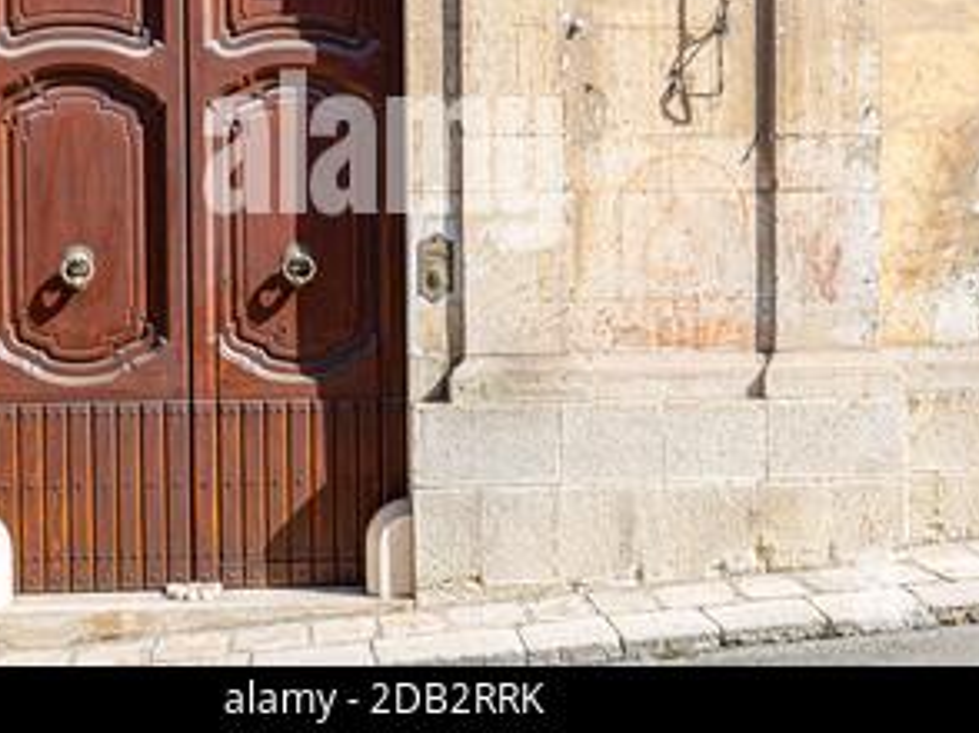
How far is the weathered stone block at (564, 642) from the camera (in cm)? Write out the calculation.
Endpoints: (523, 643), (620, 637)
Actual size ≈ 36.7 cm
Size in the image = √((620 - 523)² + (643 - 637)²) = 97 px
Focal length ≈ 1510 px
Depth = focal length · actual size / size in the image = 1510 · 36.7 / 97 = 571.3 cm
